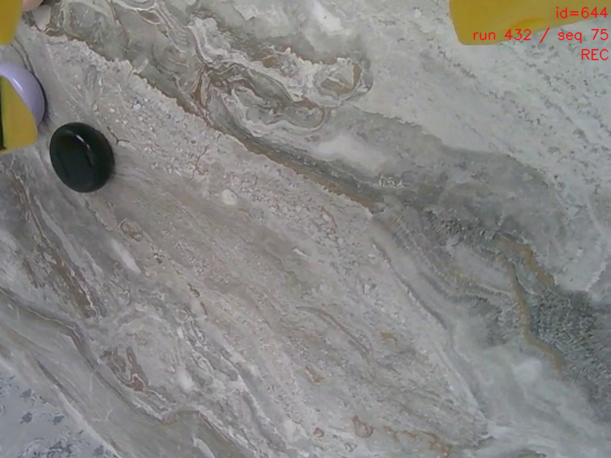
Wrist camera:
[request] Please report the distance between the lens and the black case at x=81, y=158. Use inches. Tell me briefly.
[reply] Approximately 11.5 inches.
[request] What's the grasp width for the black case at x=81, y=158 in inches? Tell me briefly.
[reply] Best guess: 1.9 inches.
